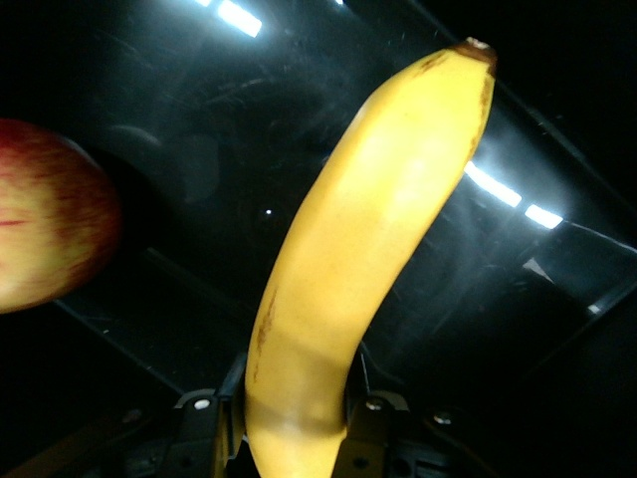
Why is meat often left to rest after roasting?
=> Resting lets the juices settle back through the meat so that it stays moist when cut.
Need depth of the spot at (454, 208) from the camera. A rough figure will do. Use a full sentence.
=> In camera coordinates, the spot at (454, 208) has a depth of 7 inches.
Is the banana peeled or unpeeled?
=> The banana is unpeeled.
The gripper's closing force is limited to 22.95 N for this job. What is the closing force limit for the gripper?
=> The closing force limit is 22.95 N.
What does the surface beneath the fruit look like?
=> A shiny black surface
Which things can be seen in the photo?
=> A banana, part of a red and yellow apple, and the dark jaws of a gripper are in view.
